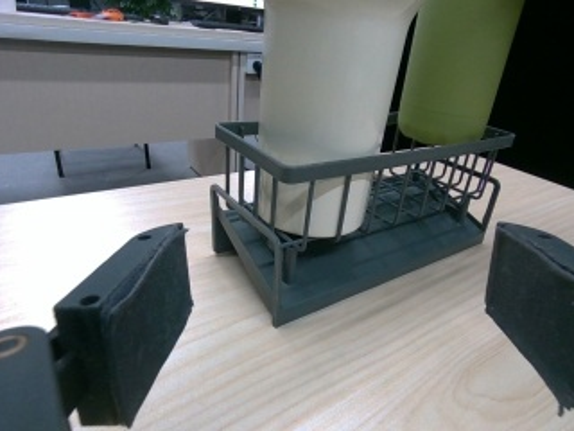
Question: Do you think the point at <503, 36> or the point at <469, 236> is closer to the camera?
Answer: the point at <503, 36>

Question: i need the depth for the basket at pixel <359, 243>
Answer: 297 millimeters

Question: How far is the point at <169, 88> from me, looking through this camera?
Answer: 1473 millimeters

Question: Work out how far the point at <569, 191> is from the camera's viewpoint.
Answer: 535 millimeters

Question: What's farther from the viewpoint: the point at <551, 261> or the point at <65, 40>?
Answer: the point at <65, 40>

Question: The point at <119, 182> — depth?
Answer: 1948 millimeters

